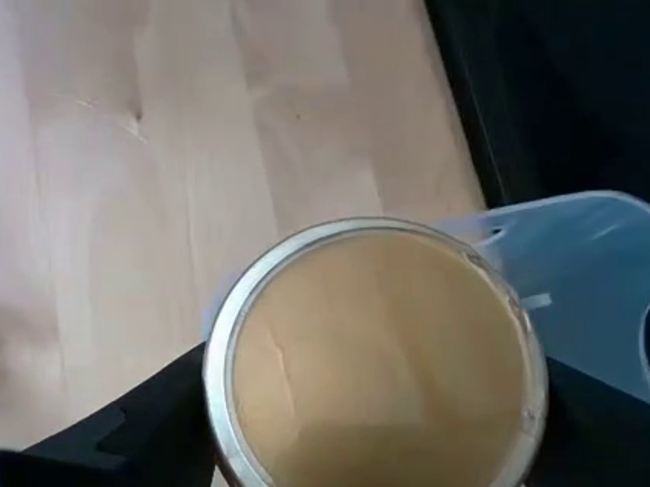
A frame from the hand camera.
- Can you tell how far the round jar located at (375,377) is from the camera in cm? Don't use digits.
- Nine centimetres
